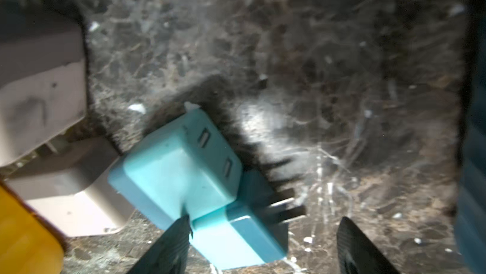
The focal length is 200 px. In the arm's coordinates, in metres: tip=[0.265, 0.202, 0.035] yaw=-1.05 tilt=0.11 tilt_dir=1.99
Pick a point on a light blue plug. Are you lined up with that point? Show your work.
Light blue plug: pixel (177, 175)
Spot straight below the gripper: (262, 225)
Offset right in the image ≈ -0.035 m
Offset up in the image ≈ 0.028 m
Image right, in the arm's axes = (cos(yaw), sin(yaw)) = (cos(-1.05), sin(-1.05)) = (0.498, -0.867)
Image up, in the arm's axes = (-sin(yaw), cos(yaw)) = (0.867, 0.498)
Move = offset right * image right + offset up * image up = -0.035 * (0.498, -0.867) + 0.028 * (0.867, 0.498) = (0.007, 0.044) m
Target = tip + move = (0.265, 0.202) + (0.007, 0.044) = (0.272, 0.246) m
Length of the move = sqrt(0.007^2 + 0.044^2) = 0.045 m
Lined up (within 0.02 m)? 0.045 >= 0.02, so no
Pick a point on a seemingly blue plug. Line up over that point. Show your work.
Seemingly blue plug: pixel (239, 236)
Spot straight below the gripper: (262, 225)
Offset right in the image ≈ -0.011 m
Offset up in the image ≈ -0.004 m
Image right, in the arm's axes = (cos(yaw), sin(yaw)) = (cos(-1.05), sin(-1.05)) = (0.498, -0.867)
Image up, in the arm's axes = (-sin(yaw), cos(yaw)) = (0.867, 0.498)
Move = offset right * image right + offset up * image up = -0.011 * (0.498, -0.867) + (-0.004) * (0.867, 0.498) = (-0.009, 0.008) m
Target = tip + move = (0.265, 0.202) + (-0.009, 0.008) = (0.256, 0.210) m
Length of the move = sqrt((-0.009)^2 + 0.008^2) = 0.012 m
Lined up before the move (within 0.02 m)? 0.012 < 0.02, so yes
